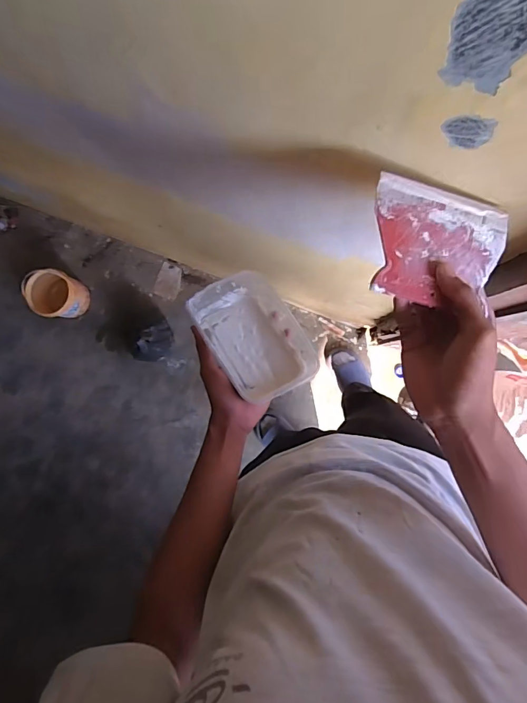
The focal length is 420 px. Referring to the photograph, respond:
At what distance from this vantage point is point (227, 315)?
587mm

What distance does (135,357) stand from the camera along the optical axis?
1.484m

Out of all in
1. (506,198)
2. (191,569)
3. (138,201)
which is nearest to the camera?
(506,198)

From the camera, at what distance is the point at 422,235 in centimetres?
35.0

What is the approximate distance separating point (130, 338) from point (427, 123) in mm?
1325

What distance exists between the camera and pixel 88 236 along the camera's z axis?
153.4 cm

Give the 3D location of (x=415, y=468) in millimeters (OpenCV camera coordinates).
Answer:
(178, 137, 494)

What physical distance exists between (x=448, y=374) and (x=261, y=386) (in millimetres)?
268

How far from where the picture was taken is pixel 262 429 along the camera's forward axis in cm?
141.7

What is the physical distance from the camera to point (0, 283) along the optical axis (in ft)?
4.897

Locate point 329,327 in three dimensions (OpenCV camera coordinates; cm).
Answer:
(22.9, -8.3, 145.5)

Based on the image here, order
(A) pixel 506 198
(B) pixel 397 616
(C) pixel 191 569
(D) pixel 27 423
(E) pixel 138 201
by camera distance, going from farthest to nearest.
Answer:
(D) pixel 27 423 > (E) pixel 138 201 > (C) pixel 191 569 > (A) pixel 506 198 > (B) pixel 397 616

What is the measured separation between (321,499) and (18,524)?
4.941 feet

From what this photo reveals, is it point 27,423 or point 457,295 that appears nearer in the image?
point 457,295

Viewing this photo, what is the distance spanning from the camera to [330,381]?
1.414m

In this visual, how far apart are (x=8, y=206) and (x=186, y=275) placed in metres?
0.712

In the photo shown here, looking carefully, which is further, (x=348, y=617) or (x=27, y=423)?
(x=27, y=423)

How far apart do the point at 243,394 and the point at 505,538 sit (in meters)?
0.313

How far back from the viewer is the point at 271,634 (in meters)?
0.267

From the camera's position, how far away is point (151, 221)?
1.001 meters

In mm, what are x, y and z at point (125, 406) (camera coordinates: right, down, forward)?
(-488, 192, 1481)

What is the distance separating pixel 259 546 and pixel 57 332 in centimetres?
132.4

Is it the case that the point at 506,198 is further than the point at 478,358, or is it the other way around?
the point at 506,198
